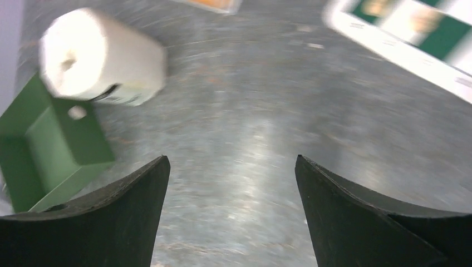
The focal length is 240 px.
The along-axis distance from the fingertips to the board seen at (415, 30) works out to 14.5 centimetres.
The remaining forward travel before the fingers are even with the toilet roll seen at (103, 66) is 14.1 centimetres.
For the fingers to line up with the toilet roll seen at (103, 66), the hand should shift 13.9 centimetres left.
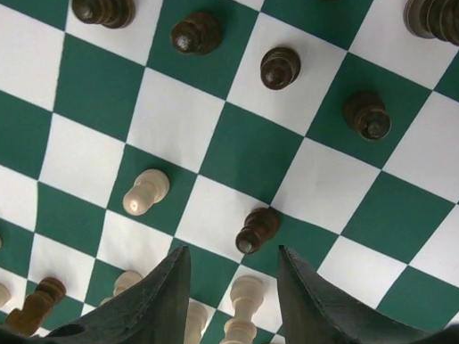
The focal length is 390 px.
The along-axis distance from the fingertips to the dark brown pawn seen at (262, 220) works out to 2.6 centimetres.
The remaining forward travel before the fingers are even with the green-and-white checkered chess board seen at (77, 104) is 6.8 centimetres.
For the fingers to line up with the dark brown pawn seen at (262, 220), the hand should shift 1.3 centimetres right.
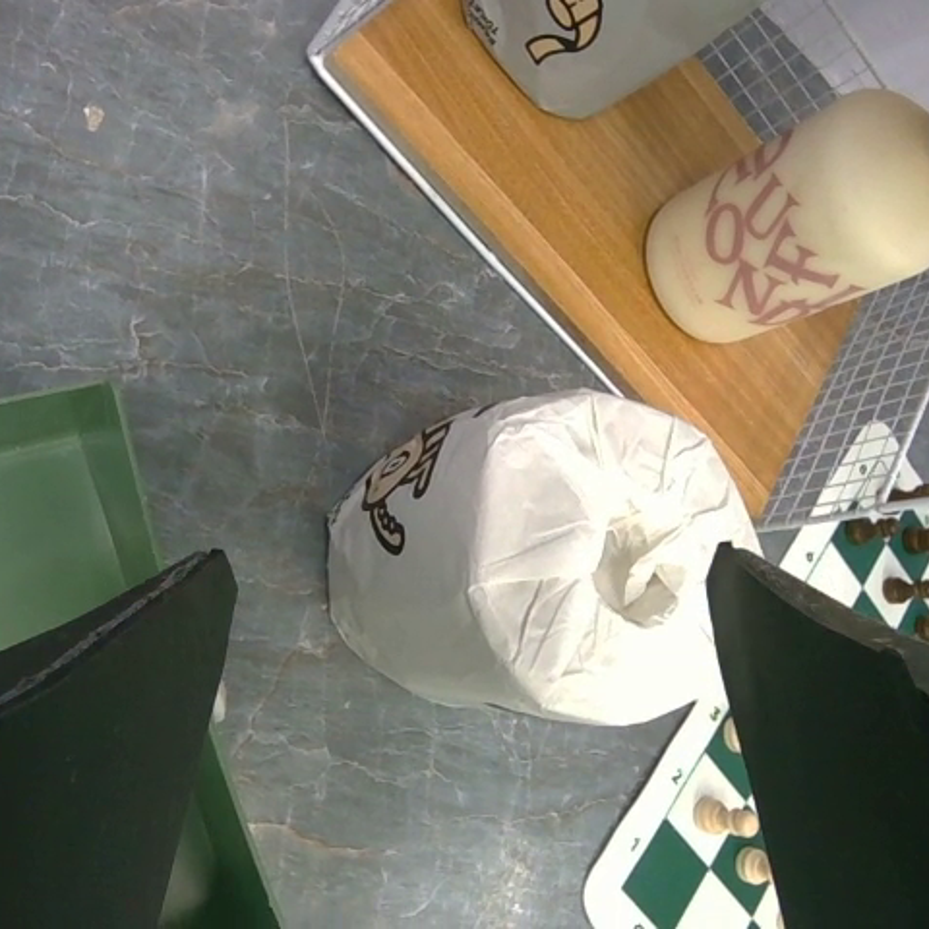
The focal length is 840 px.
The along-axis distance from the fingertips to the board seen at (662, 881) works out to 1.1 centimetres.
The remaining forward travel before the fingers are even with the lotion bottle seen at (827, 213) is 19.6 centimetres.
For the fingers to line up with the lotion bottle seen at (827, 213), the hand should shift 13.5 centimetres right.
